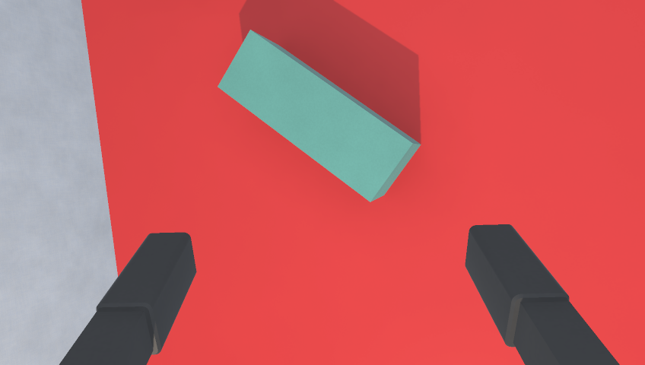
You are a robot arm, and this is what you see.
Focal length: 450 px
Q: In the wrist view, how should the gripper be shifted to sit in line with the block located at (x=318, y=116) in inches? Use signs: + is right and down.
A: -0.1, -0.2
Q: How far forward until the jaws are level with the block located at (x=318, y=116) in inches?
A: 4.1
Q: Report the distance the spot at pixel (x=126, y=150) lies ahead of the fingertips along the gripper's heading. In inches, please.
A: 6.6
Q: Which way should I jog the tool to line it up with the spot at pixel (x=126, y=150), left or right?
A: left
